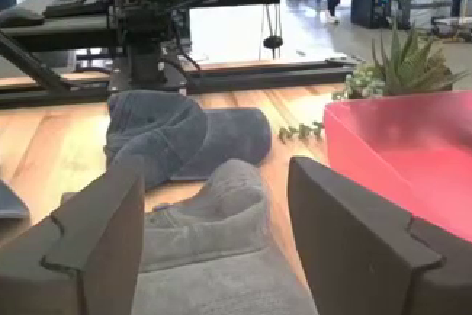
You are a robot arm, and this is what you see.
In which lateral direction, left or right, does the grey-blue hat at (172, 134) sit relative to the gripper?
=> Left.
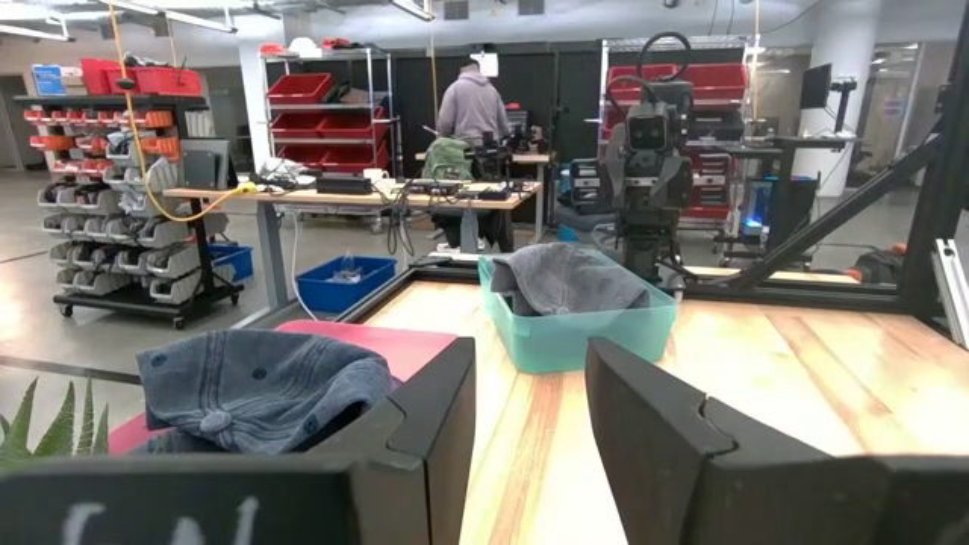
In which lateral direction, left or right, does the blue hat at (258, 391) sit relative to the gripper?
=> Left.
